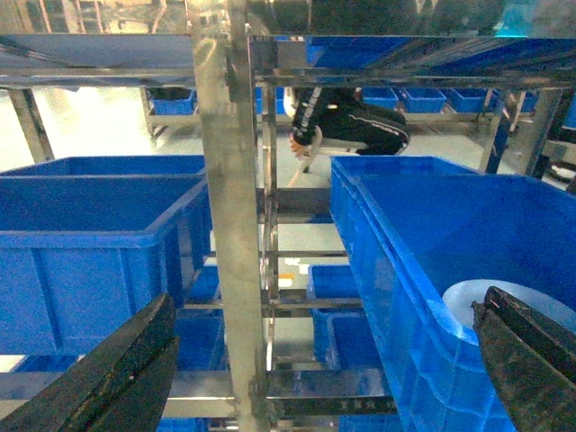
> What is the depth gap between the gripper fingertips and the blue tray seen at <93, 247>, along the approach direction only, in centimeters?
~26.7 centimeters
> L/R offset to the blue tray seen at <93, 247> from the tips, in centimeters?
23.7 centimeters left
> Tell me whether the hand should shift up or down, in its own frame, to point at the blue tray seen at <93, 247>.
down
